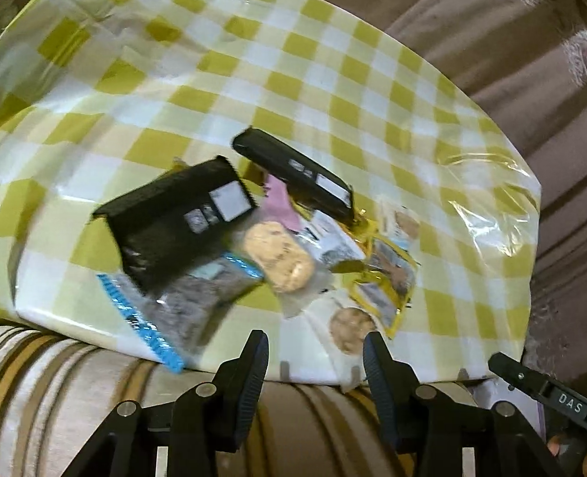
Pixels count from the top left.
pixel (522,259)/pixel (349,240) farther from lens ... pixel (522,259)
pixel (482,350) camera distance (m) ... 0.278
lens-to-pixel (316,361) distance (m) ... 0.195
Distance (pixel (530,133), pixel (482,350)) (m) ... 0.661
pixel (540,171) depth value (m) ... 0.583
